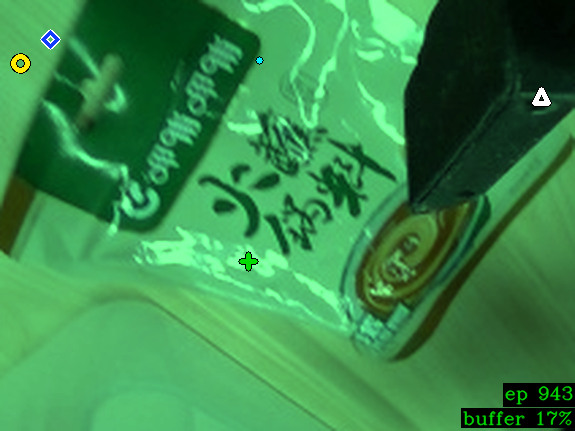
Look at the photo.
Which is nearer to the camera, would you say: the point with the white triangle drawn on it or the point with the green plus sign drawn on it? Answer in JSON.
{"result": "point with the white triangle drawn on it"}
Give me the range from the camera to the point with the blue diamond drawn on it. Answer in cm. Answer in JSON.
{"result_cm": 16.1}
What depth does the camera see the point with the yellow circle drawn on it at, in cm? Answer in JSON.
{"result_cm": 16.2}
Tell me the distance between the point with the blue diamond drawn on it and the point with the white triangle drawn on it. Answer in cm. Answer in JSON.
{"result_cm": 13.9}
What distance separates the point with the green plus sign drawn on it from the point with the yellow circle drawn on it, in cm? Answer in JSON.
{"result_cm": 9.6}
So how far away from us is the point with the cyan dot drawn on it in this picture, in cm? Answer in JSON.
{"result_cm": 17.5}
